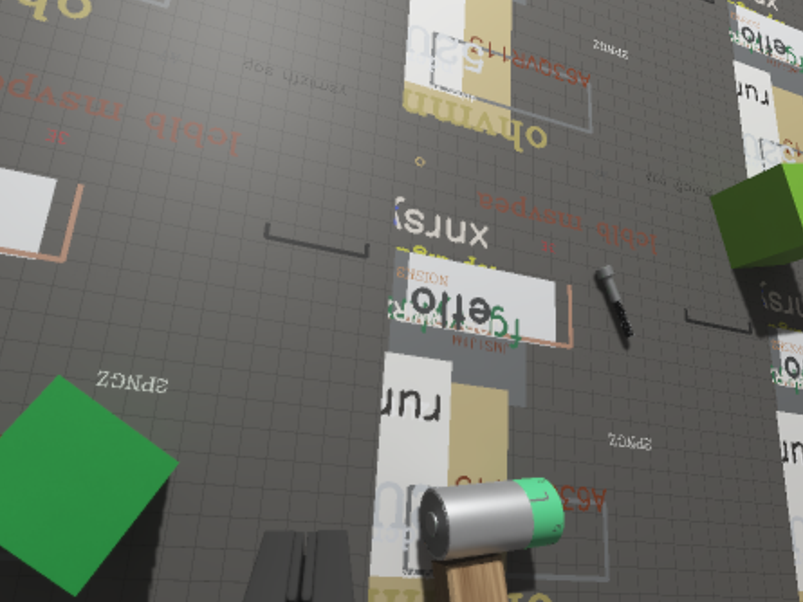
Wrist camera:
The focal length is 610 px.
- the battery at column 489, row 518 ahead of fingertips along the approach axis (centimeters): 7.3
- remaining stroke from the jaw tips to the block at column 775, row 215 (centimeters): 18.7
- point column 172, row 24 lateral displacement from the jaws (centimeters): left: 6.6
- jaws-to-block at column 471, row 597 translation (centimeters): right: 5.5, down: 7.3, forward: 6.5
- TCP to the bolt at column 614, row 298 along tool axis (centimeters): 16.3
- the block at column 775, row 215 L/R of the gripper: right
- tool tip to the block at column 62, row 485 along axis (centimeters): 2.5
